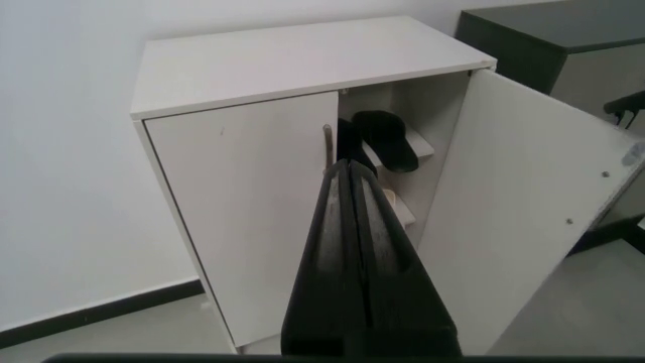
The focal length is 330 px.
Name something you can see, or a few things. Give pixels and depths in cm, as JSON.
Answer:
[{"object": "black slippers", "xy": [388, 136], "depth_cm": 70.8}]

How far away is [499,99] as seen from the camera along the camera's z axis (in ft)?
1.723

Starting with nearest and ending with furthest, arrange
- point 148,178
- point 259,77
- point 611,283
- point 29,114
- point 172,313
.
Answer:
point 259,77, point 29,114, point 148,178, point 172,313, point 611,283

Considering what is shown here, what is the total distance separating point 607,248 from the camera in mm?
1304

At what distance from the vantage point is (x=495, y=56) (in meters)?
0.682

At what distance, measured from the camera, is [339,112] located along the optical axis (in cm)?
79.9

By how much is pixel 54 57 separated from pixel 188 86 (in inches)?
13.14

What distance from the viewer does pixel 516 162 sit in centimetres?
53.6

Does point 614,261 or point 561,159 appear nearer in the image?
point 561,159

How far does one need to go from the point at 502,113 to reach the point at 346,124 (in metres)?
0.309

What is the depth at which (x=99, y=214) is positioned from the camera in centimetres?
77.6

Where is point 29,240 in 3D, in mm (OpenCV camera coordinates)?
(-671, 125, 762)

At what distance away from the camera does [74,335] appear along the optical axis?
95.9 cm

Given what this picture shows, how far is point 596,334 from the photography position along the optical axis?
42.58 inches

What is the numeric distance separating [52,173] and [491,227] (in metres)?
0.880

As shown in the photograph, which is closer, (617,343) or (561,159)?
(561,159)

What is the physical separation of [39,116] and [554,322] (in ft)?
4.879

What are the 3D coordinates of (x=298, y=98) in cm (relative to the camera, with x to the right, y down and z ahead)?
(-3.0, -11.5, 43.6)
